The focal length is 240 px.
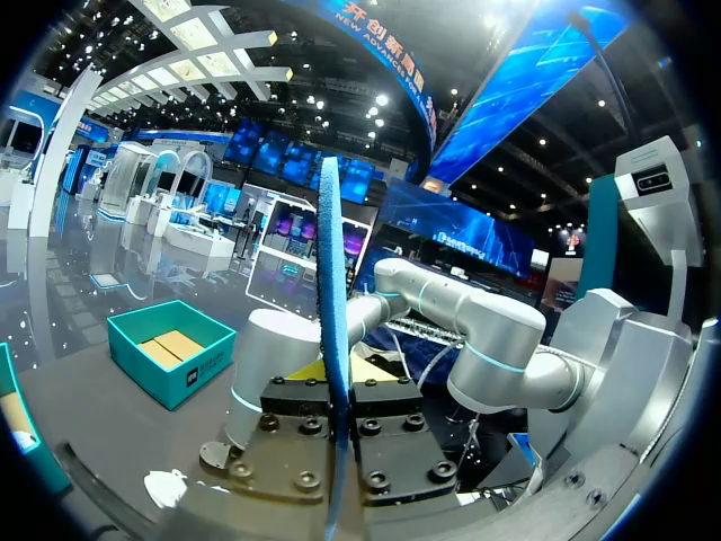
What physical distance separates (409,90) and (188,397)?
480.9cm

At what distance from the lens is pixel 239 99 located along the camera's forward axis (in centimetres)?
517.7

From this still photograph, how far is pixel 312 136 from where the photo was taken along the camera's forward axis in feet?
21.07

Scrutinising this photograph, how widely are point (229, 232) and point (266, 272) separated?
1.66 m

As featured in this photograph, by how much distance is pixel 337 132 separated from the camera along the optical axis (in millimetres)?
6336

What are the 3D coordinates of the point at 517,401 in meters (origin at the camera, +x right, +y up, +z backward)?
(0.265, -0.211, -0.268)

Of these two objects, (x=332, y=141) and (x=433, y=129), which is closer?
(x=433, y=129)

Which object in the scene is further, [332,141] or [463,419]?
[332,141]

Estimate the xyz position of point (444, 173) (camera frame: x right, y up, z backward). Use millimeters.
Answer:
(2373, 2483, -5463)

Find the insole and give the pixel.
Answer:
(330,339)

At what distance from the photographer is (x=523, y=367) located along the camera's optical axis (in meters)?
0.26

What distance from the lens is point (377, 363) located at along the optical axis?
174.3 cm

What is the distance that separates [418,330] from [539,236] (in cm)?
632.5

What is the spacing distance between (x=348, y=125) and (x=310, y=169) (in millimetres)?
1707

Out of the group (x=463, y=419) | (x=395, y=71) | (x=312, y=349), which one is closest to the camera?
(x=312, y=349)

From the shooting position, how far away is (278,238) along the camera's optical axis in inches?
241.05

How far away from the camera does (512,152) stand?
14.179ft

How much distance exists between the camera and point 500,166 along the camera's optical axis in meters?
5.02
